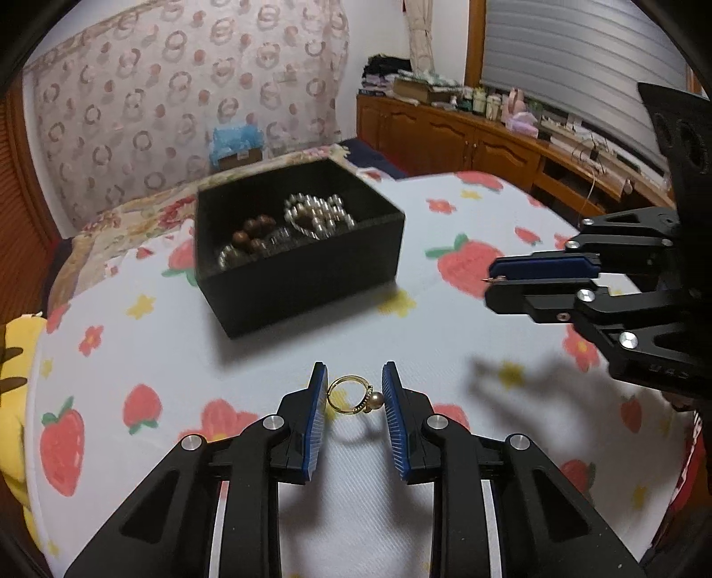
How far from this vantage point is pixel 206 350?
161 mm

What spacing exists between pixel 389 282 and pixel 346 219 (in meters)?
0.069

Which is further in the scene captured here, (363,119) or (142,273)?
(363,119)

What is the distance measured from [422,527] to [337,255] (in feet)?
0.514

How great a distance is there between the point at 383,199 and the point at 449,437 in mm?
154

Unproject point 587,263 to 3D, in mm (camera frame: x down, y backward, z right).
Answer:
(-18, -94, 110)

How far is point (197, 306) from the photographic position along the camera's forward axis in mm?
186

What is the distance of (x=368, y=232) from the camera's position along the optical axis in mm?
158

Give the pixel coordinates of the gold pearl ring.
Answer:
(354, 396)

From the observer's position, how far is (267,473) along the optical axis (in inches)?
2.36

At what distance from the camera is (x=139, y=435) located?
11.5cm

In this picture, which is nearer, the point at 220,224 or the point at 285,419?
the point at 285,419

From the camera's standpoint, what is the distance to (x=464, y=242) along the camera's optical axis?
0.797 ft

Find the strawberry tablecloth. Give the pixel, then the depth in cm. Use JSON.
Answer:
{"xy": [445, 356], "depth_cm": 16.3}

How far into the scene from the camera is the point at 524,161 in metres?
0.968

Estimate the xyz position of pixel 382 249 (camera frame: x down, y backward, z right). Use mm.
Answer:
(-34, -175, 17)

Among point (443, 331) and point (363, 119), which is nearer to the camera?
point (443, 331)

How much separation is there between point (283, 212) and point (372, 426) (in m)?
0.207

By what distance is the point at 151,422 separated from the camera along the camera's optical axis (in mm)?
123
